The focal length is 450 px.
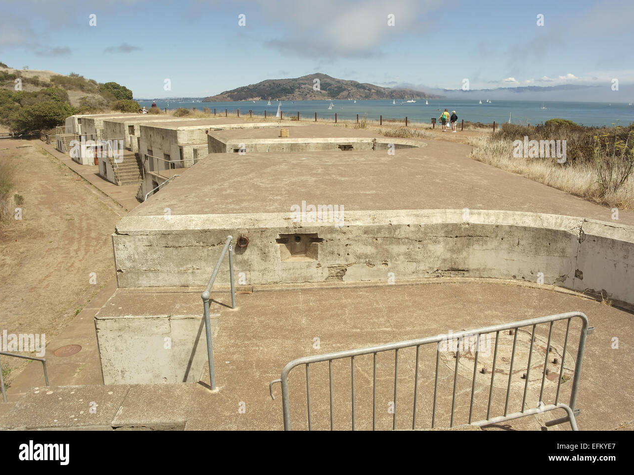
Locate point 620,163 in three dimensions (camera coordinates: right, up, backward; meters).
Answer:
(6.70, 1.63, -9.86)

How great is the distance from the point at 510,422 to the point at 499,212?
3.65 meters

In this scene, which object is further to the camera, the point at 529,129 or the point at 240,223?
the point at 529,129

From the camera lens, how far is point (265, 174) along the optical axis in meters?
9.65

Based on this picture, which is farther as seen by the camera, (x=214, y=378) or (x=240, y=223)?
(x=240, y=223)

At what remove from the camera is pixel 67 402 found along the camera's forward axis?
3968 millimetres

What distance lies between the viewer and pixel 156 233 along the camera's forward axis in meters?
6.10

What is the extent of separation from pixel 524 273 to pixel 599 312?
1116mm

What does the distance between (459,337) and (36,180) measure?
31142 millimetres

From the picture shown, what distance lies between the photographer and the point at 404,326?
17.4ft

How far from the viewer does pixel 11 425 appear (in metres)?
3.70

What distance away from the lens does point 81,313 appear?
11183 mm

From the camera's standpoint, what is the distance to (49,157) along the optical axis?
35.9m

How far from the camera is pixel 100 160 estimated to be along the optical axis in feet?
91.9

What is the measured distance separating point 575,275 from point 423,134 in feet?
50.8

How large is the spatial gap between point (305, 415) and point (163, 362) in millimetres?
2773

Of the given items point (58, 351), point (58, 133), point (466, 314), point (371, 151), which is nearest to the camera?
point (466, 314)

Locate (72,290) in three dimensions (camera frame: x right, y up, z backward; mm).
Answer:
(-7003, -1529, -12778)

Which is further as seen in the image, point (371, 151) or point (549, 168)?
point (371, 151)

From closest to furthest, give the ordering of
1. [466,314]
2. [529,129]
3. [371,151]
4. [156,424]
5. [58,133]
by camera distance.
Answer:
[156,424] < [466,314] < [371,151] < [529,129] < [58,133]

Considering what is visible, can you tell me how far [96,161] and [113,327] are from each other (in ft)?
101

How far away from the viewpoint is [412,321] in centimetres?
540

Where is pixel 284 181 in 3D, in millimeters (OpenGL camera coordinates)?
(-648, 1105, -8813)
